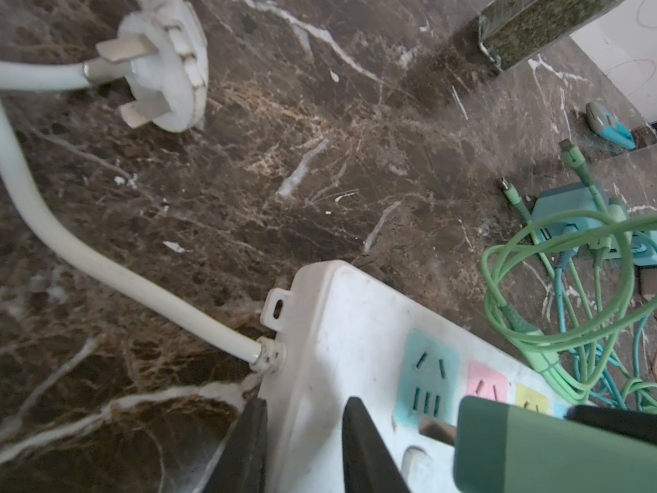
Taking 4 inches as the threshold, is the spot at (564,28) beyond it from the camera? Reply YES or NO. YES
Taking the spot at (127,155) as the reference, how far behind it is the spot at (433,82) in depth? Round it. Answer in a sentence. The spot at (433,82) is 5 inches farther back.
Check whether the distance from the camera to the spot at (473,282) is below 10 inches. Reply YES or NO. YES
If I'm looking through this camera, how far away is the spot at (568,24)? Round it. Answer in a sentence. It's 9 inches away.
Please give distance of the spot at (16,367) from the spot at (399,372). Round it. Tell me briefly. Best guess: 5 inches.
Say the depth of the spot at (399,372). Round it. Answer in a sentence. It's 5 inches away.
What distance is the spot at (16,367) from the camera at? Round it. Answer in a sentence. It's about 3 inches away.
